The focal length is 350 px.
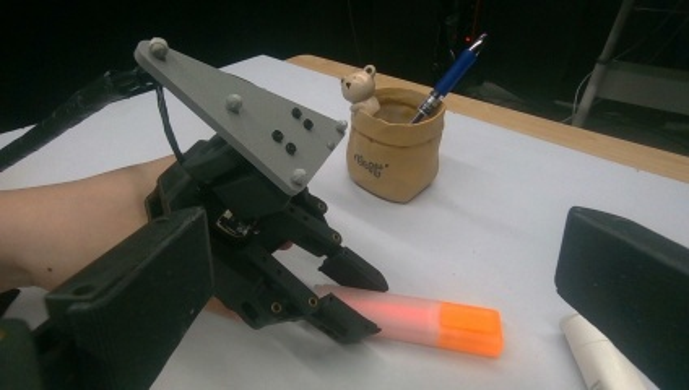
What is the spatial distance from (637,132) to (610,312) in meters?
2.107

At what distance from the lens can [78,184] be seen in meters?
0.174

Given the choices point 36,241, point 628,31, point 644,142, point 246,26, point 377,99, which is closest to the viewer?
point 36,241

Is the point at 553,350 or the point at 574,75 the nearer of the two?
the point at 553,350

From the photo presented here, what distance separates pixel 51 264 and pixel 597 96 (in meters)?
1.811

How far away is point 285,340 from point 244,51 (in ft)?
3.826

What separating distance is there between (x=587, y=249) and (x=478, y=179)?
274 millimetres

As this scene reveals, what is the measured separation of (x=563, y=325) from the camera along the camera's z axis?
206 mm

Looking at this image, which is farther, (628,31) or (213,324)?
(628,31)

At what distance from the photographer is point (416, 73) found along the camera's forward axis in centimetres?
173.3

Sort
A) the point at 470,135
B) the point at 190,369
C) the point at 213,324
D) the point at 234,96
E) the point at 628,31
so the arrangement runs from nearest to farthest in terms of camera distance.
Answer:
the point at 234,96 → the point at 190,369 → the point at 213,324 → the point at 470,135 → the point at 628,31

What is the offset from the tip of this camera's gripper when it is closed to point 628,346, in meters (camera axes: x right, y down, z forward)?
(0.046, 0.023, -0.044)

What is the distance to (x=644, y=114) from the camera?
65.09 inches

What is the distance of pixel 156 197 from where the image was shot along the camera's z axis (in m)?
0.160

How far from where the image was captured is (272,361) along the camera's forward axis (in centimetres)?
20.3

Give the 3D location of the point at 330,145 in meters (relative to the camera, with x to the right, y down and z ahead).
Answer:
(-0.006, -0.022, 0.159)

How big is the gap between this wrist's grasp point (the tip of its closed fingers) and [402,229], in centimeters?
17.9

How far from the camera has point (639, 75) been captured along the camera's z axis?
134.7cm

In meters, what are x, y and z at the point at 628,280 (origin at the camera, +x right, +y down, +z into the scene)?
(0.054, 0.016, 0.066)

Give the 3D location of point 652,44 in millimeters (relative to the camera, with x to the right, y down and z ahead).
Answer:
(1256, -613, 1435)

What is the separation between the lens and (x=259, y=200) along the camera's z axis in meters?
0.149

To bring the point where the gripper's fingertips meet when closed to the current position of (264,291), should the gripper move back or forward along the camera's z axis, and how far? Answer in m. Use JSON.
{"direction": "forward", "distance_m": 0.057}

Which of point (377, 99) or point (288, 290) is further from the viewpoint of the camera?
point (377, 99)

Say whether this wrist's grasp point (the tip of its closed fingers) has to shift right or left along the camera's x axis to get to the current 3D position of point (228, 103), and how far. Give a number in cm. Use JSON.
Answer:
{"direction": "left", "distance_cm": 5.0}

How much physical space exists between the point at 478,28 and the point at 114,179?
6.875 ft

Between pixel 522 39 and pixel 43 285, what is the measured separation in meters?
1.971

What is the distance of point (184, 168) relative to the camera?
148 millimetres
